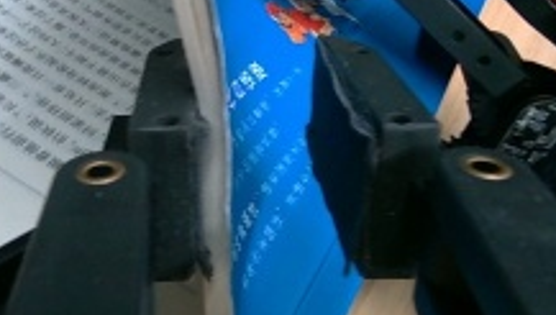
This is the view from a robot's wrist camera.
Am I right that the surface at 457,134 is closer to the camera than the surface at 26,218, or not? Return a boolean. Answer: false
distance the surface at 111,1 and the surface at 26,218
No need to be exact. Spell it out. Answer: nine centimetres
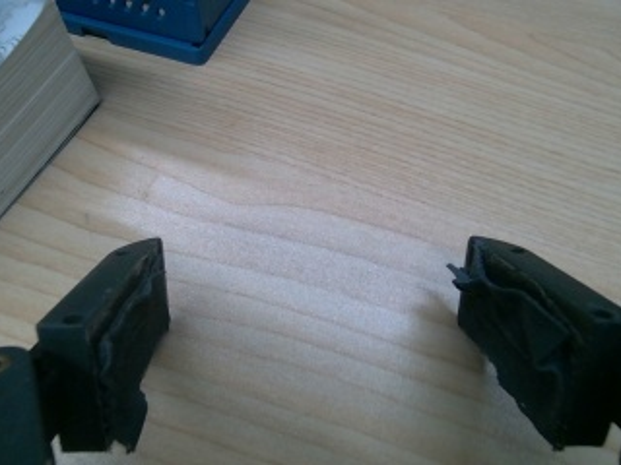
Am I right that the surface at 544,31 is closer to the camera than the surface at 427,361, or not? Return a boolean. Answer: false
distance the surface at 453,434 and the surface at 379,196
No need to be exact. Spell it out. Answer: seven centimetres
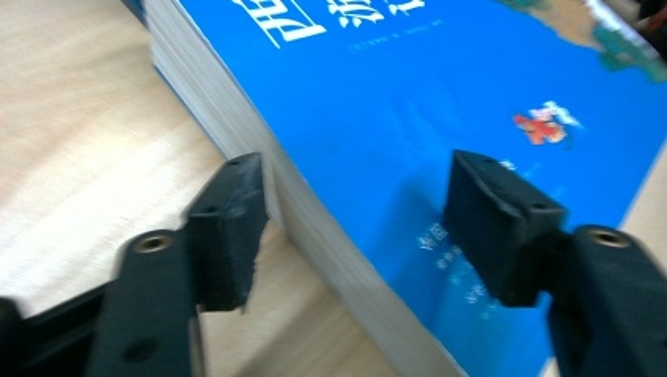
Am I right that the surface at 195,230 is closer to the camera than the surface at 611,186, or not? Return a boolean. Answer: true
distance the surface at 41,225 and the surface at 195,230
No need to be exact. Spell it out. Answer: seven centimetres
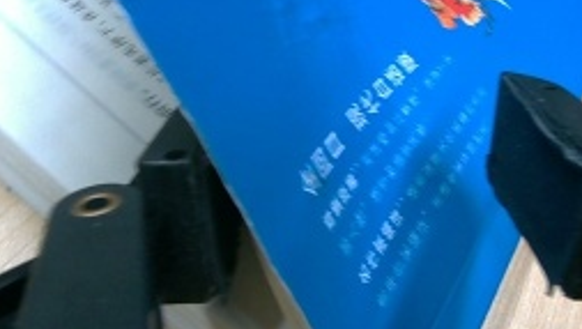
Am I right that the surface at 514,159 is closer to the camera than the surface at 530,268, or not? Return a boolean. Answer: true
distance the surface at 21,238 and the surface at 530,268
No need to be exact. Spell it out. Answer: thirteen centimetres
